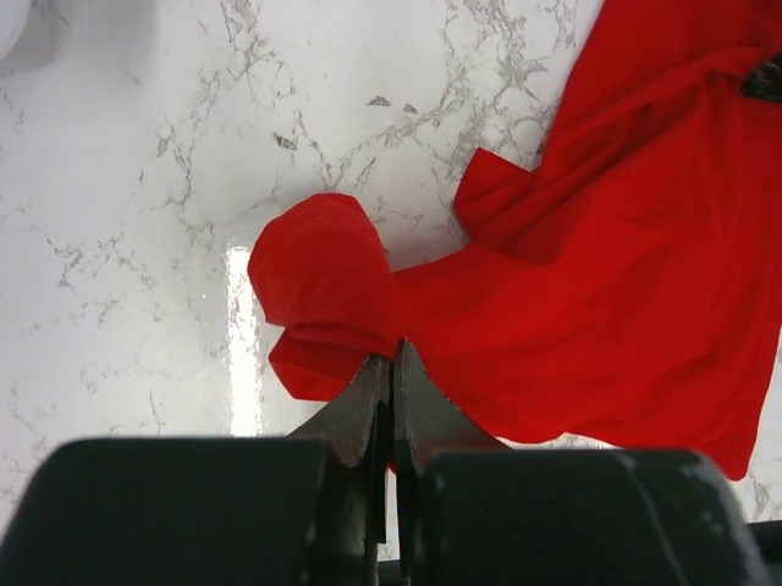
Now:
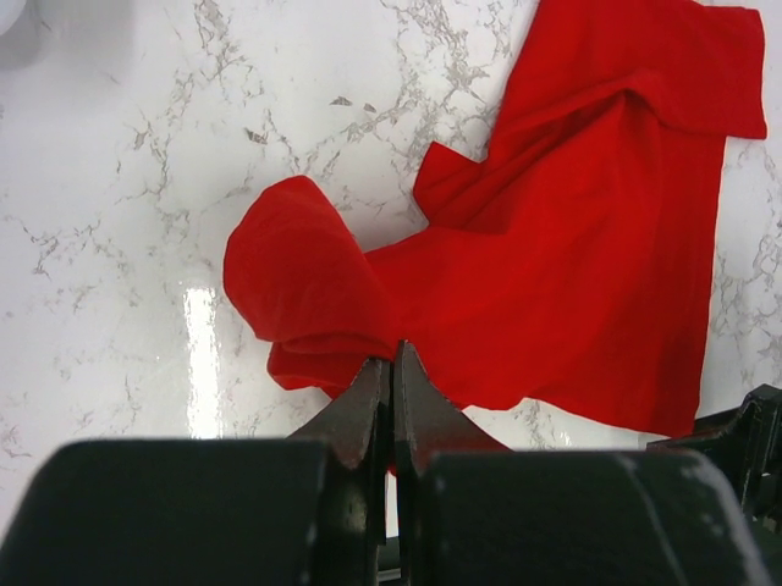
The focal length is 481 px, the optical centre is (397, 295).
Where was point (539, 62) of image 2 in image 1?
[607, 54]
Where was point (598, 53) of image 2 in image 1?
[678, 41]
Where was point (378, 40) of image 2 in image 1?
[423, 30]
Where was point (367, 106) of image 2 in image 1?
[407, 107]
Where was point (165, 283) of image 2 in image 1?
[189, 298]
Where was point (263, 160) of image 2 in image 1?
[292, 168]
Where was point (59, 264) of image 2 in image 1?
[83, 277]
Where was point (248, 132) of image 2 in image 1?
[277, 137]
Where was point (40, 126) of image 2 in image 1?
[61, 131]
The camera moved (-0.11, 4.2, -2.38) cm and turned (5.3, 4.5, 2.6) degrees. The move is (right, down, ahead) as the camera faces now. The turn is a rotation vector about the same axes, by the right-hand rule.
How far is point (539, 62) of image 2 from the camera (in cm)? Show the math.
Match in image 1: (607, 54)
Lens distortion: small
Corrected for the turn = (607, 54) rotated by (-5.3, -4.5, -2.6) degrees = (547, 106)
Shift in y = 106 − 62 = 44 px
Pixels from centre = 106 − 295 = -189 px
Depth = (focal length × move down − pixels from centre × move ahead) / shift = (481 × 4.2 − (-189) × (-2.38)) / 44 = (2020.2 − 449.82) / 44 = 1570.38 / 44 = 35.7 cm
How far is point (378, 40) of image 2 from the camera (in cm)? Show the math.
Match in image 1: (423, 30)
Lens distortion: small
Corrected for the turn = (423, 30) rotated by (-5.3, -4.5, -2.6) degrees = (374, 85)
Shift in y = 85 − 40 = 45 px
Pixels from centre = 85 − 295 = -210 px
Depth = (focal length × move down − pixels from centre × move ahead) / shift = (481 × 4.2 − (-210) × (-2.38)) / 45 = (2020.2 − 499.8) / 45 = 1520.4 / 45 = 33.8 cm
